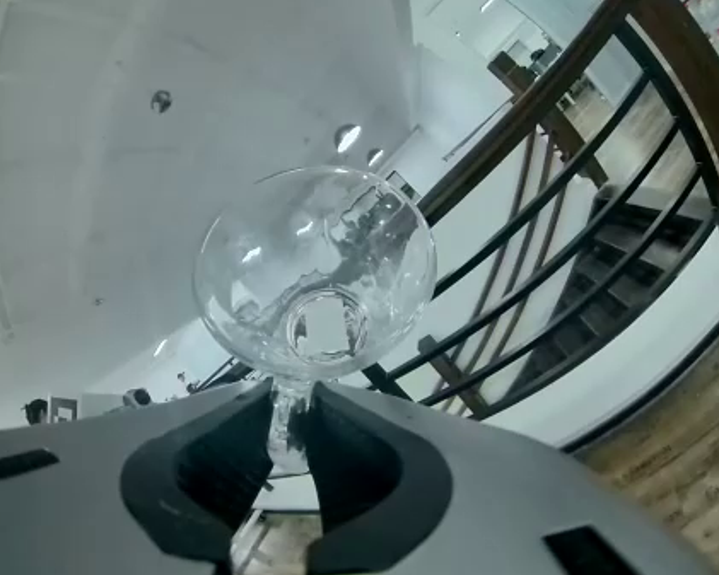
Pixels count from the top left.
- Find the distance between point <127, 209> and the camera.
a) 0.5 m
b) 1.0 m
c) 2.1 m
- c
- Can you tell how far point <58, 333> is from the camera?
a) 10.2 m
b) 4.7 m
c) 2.1 m
- c
- I want to know how far point <461, 222> is from point <127, 209>.
a) 7.7 m
b) 3.6 m
- b
- What distance is point <257, 86> from the camera at?
a) 0.5 m
b) 0.8 m
c) 2.3 m
d) 1.4 m
- c
- distance camera point <137, 197>
a) 2.1 m
b) 4.5 m
c) 1.0 m
- a
